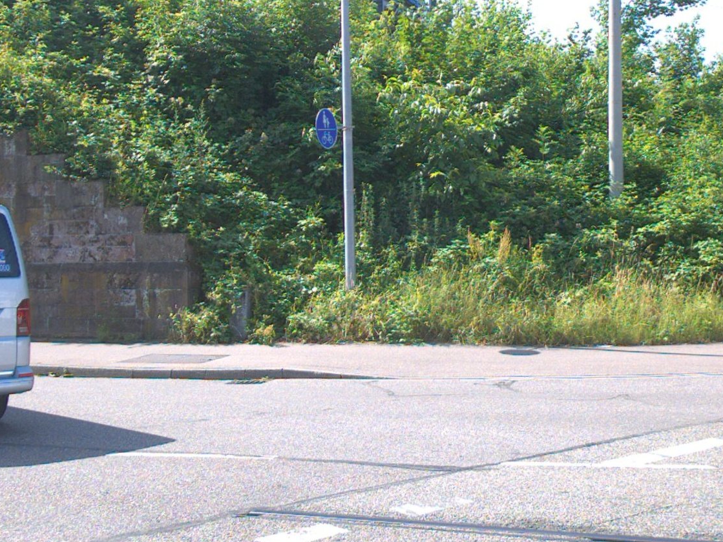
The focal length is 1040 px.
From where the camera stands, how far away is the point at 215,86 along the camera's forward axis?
1981 cm

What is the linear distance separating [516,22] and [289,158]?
12.0 metres

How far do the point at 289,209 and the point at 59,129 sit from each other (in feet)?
13.6

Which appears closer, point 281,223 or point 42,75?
point 281,223

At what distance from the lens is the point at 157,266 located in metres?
17.2

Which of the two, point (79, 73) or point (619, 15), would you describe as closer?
point (79, 73)

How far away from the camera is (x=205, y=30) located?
20034mm

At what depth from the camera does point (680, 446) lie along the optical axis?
8054mm

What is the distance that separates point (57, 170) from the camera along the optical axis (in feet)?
58.4

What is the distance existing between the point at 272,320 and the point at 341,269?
1.49m

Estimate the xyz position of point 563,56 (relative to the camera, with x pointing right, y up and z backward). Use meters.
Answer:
(5.57, 5.64, -28.39)

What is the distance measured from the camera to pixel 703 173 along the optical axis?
19.2 metres

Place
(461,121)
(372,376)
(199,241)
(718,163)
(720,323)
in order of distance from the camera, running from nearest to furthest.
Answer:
(372,376), (720,323), (199,241), (718,163), (461,121)

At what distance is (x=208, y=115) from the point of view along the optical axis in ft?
65.4

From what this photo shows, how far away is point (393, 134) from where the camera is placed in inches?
745

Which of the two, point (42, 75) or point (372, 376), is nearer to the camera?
point (372, 376)

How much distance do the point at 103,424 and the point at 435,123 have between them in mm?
10366

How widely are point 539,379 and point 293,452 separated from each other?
17.6ft

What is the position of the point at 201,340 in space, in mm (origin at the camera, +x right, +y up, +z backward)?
(-2488, -1022, -16521)

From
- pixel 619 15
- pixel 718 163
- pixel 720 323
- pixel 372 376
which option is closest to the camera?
pixel 372 376

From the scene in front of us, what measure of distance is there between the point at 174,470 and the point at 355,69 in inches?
623

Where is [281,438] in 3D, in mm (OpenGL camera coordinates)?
(-660, -1326, -8742)

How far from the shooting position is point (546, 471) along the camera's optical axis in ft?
23.2
